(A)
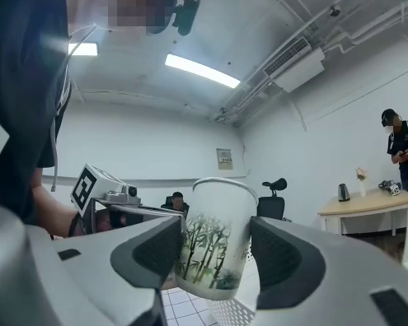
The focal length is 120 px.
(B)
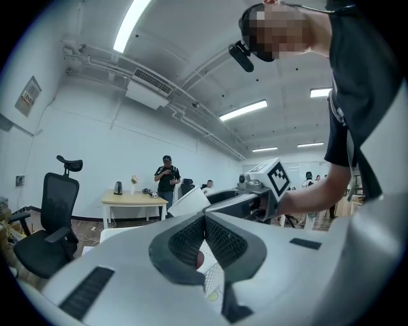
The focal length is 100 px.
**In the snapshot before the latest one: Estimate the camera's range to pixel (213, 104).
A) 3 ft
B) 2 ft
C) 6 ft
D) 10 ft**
D) 10 ft

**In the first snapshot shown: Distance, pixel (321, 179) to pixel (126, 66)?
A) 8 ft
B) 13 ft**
B) 13 ft

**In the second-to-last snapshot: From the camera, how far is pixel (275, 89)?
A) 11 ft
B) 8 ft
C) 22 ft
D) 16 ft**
B) 8 ft

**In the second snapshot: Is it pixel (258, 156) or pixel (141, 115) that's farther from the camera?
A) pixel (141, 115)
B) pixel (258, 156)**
B) pixel (258, 156)

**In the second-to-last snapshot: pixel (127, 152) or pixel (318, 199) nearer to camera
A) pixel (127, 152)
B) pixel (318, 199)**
B) pixel (318, 199)

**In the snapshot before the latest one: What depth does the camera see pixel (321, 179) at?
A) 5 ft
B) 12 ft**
A) 5 ft

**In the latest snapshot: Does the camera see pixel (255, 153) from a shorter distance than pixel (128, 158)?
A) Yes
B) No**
B) No

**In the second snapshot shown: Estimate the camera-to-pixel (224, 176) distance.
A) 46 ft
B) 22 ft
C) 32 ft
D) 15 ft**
D) 15 ft

